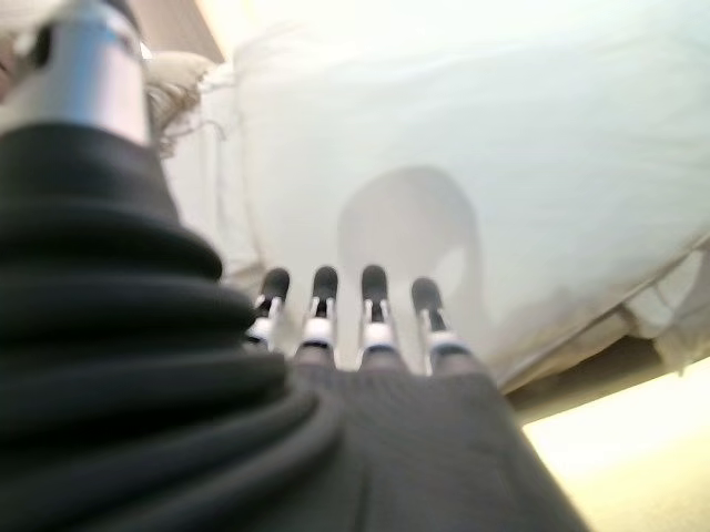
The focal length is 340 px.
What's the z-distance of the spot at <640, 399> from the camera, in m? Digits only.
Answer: 0.373
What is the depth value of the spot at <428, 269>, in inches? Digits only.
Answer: 13.3
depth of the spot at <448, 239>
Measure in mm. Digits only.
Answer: 346
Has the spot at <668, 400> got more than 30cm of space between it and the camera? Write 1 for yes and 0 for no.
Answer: 1
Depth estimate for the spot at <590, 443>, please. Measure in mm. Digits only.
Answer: 385
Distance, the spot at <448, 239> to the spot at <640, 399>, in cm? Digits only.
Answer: 26.7
